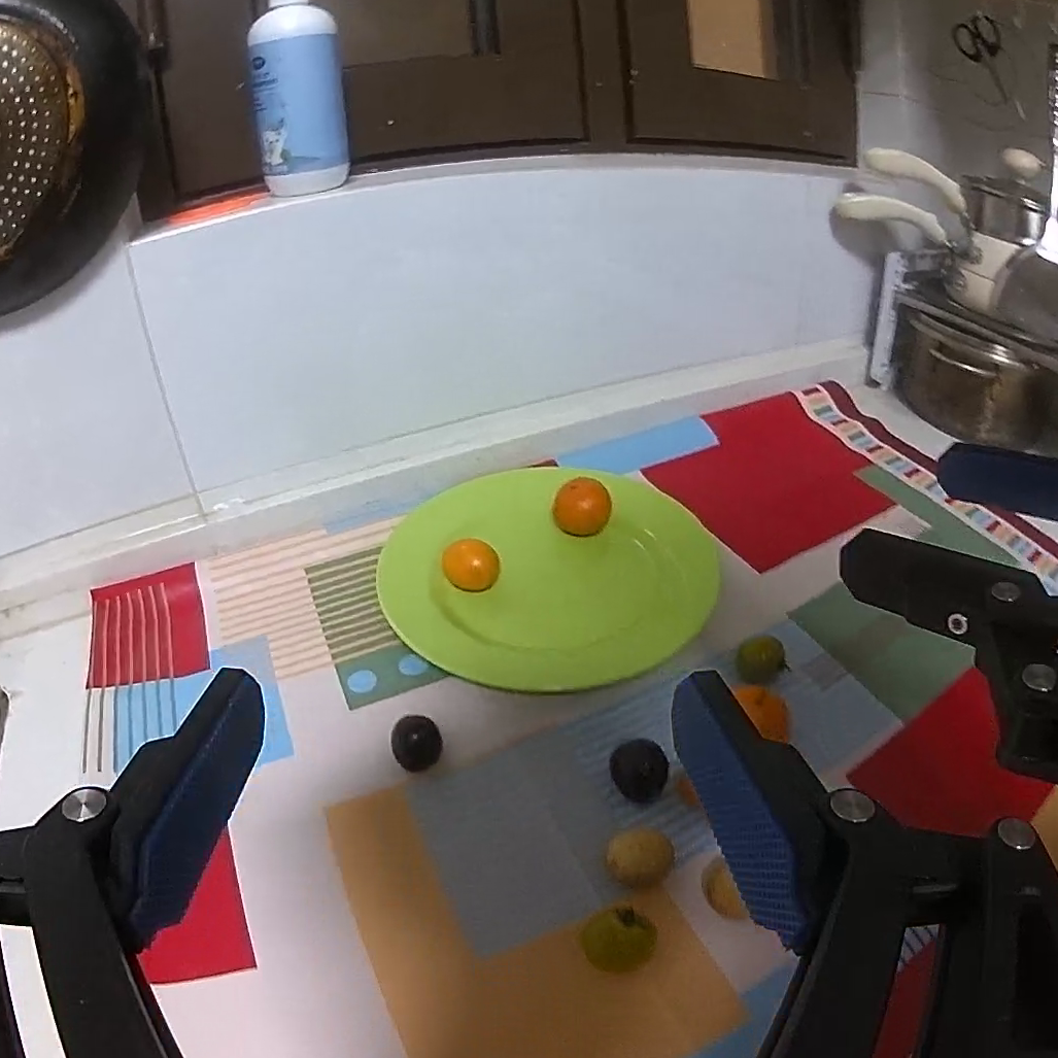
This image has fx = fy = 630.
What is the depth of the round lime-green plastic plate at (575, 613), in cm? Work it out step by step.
True span: about 21.3 cm
Opposite edges: (377, 579), (719, 579)
Span in pixels = 719 - 377 = 342 px
Depth = focal length * true span / span in pixels = 630 * 21.3 / 342 = 39.2 cm
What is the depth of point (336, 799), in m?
0.28
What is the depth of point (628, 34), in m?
0.42
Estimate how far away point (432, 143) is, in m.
0.42
